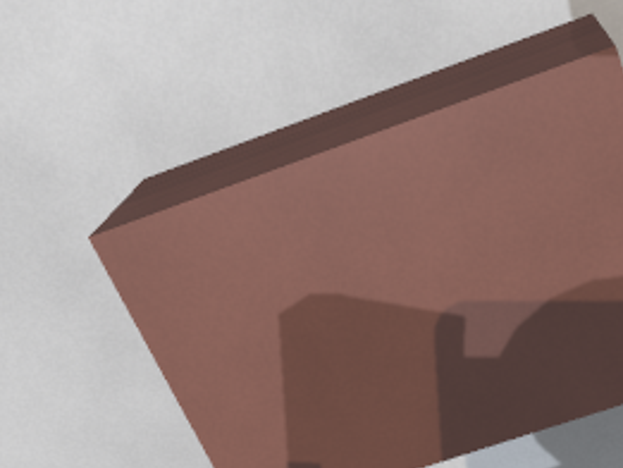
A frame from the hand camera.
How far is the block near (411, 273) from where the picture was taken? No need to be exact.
The camera is separated from the block near (411, 273) by 156 mm.
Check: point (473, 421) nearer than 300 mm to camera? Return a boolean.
True
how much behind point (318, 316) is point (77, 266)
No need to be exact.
The distance from the camera to point (77, 266) minus the distance to point (318, 316) comes out to 35 mm.
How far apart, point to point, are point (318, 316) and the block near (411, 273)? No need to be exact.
The vector from point (318, 316) to the block near (411, 273) has a length of 16 mm.
